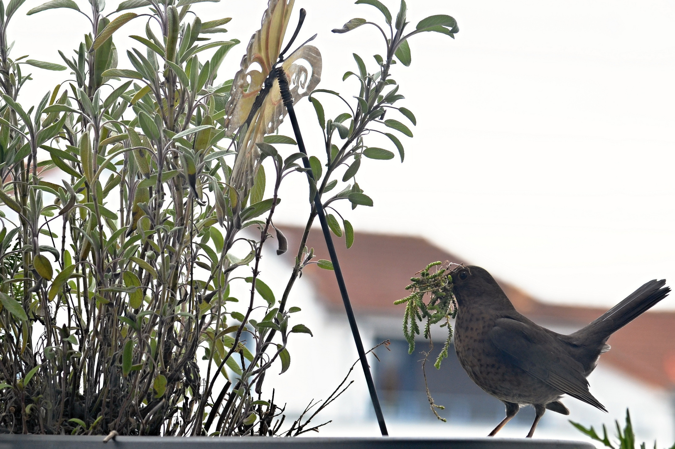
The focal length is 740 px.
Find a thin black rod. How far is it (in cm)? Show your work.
Location: (332, 254)
Edges: (278, 67), (386, 435)
Apparent size = √((386 - 278)² + (435 - 67)²) = 384 px
Physical size ≈ 32.3 cm
Distance = focal length · physical size / apparent size = 740 · 32.3 / 384 = 62.2 cm
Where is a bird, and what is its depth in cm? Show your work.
Location: (532, 346)
Edges: (455, 342), (666, 296)
Apparent size = √((666 - 455)² + (342 - 296)²) = 216 px
Physical size ≈ 22.2 cm
Distance = focal length · physical size / apparent size = 740 · 22.2 / 216 = 76.1 cm
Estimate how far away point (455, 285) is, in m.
0.787
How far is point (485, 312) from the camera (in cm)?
76.0
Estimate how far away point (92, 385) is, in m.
0.645
